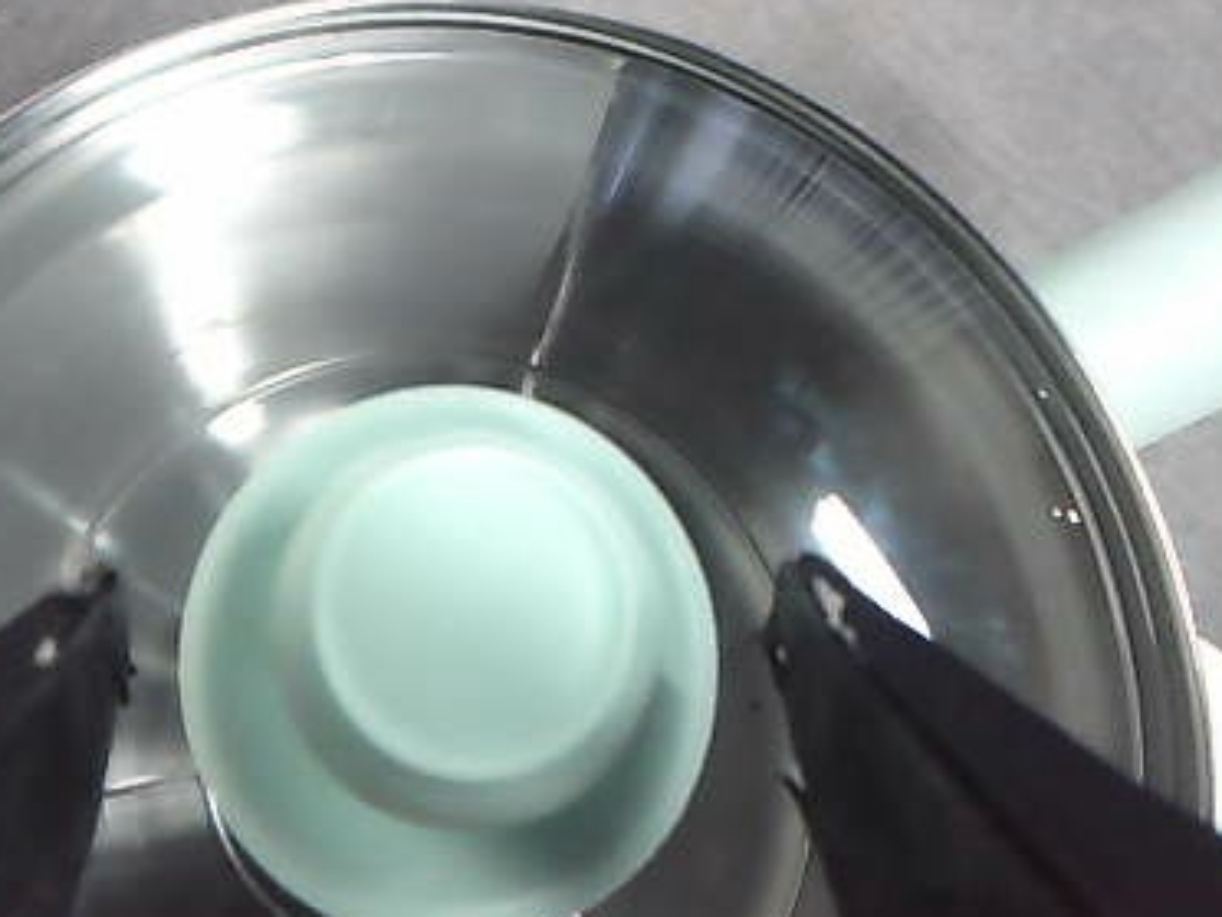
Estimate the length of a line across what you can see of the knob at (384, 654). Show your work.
Real size ≈ 4.9 cm
Opposite edges: (182, 614), (714, 721)
Size in the image = √((714 − 182)² + (721 − 614)²) = 543 px
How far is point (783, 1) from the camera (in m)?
0.354
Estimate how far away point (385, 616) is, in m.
0.115
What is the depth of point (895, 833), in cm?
9.6
